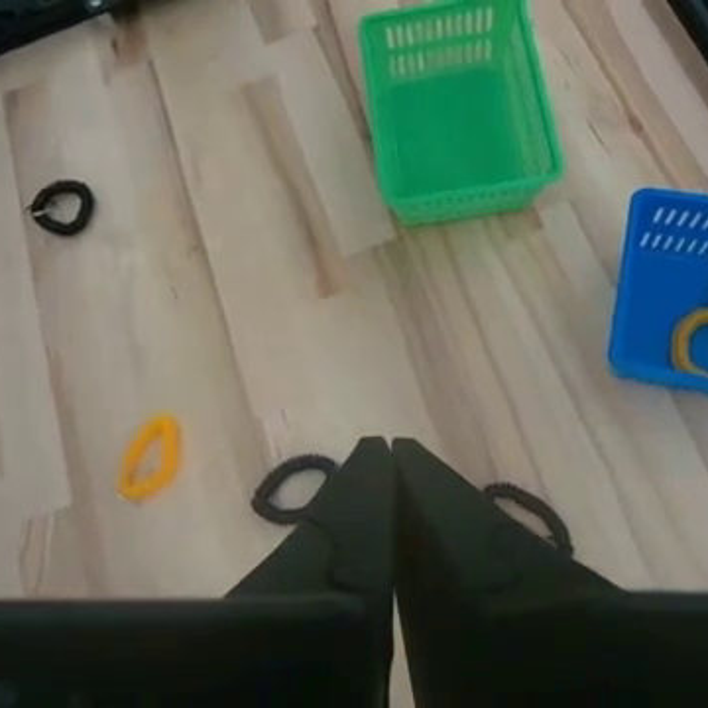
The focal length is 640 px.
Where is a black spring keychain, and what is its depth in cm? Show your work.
Position in the image: (65, 187)
Opposite edges: (43, 228), (86, 185)
Span in the image = sqrt((86 - 43)^2 + (228 - 185)^2) = 61 px
Real span ≈ 4.8 cm
Depth = focal length * real span / span in the image = 640 * 4.8 / 61 = 50.4 cm
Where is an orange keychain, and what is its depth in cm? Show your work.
Position in the image: (162, 431)
Opposite edges: (132, 499), (173, 417)
Span in the image = sqrt((173 - 132)^2 + (499 - 417)^2) = 92 px
Real span ≈ 6.2 cm
Depth = focal length * real span / span in the image = 640 * 6.2 / 92 = 43.1 cm
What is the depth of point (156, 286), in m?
0.477
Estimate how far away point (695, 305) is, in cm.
40.4
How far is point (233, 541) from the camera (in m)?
0.413
